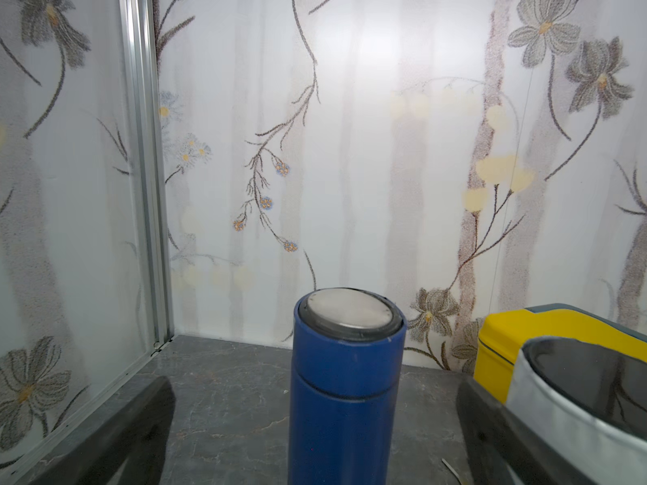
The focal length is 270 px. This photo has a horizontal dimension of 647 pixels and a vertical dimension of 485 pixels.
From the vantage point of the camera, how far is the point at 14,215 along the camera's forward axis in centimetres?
29.3

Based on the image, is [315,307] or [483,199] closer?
[315,307]

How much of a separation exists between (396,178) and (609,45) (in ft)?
1.080

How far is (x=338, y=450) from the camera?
0.142 meters

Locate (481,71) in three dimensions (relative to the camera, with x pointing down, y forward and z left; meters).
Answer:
(-0.237, 0.400, -0.232)

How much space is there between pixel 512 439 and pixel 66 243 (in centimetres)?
47.5

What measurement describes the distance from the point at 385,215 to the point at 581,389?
1.185ft

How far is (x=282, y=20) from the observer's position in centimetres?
40.2

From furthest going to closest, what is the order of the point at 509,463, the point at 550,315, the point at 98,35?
the point at 98,35, the point at 550,315, the point at 509,463

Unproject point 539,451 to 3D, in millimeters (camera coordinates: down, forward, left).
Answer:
(44, 63, -49)

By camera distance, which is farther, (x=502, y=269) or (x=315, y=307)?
(x=502, y=269)

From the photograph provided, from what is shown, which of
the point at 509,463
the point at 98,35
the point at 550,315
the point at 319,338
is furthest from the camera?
the point at 98,35

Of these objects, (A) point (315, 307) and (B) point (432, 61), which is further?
(B) point (432, 61)

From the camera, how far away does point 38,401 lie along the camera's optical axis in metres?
0.327

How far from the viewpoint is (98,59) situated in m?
0.371

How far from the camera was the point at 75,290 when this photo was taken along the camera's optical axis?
361 mm

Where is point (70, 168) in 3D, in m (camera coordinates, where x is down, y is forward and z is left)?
(-0.091, 0.346, 0.330)

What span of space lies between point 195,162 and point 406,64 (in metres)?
0.364

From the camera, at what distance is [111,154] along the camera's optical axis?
401 mm

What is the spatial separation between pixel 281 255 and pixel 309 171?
14.3 centimetres

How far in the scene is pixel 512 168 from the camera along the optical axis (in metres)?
0.421

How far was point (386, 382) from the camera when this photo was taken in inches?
5.44

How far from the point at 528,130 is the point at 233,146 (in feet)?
1.502
